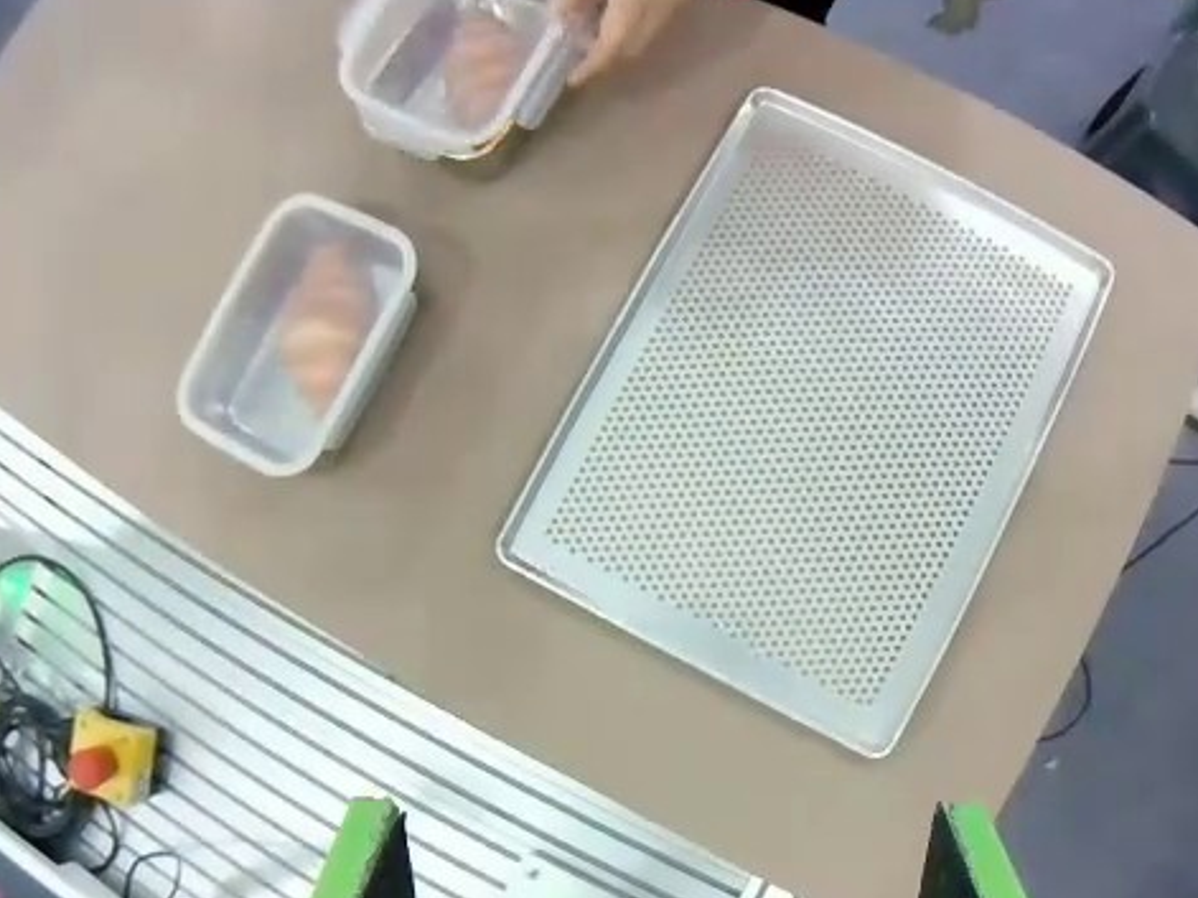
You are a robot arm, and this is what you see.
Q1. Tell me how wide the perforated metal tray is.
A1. 308 mm.

